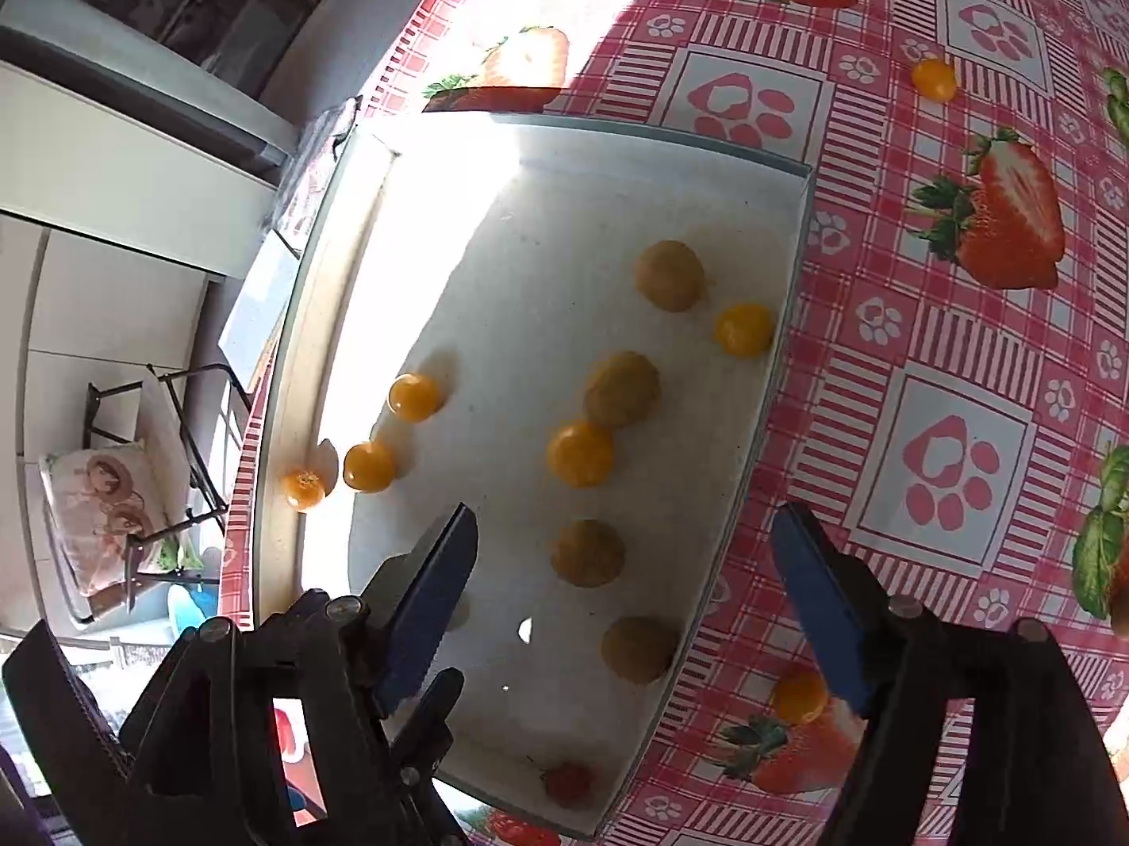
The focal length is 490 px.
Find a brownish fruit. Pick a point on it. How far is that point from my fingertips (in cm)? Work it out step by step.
Where the fingertips would meet: pixel (626, 518), depth ≈ 12.9 cm
Brownish fruit: pixel (667, 269), depth ≈ 16.4 cm
Ahead = object depth − fingertip depth = 16.4 − 12.9 = 3.5 cm
Right of the fingertips ≈ 1.4 cm
Down from the fingertips ≈ -7.5 cm
Total distance = √(ahead² + right² + down²) = √(3.5² + 1.4² + (-7.5)²) = 8.4 cm
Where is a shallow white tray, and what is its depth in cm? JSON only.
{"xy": [508, 230], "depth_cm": 19.7}
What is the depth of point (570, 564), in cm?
16.3
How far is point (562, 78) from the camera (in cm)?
20.5
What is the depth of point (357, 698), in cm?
5.2
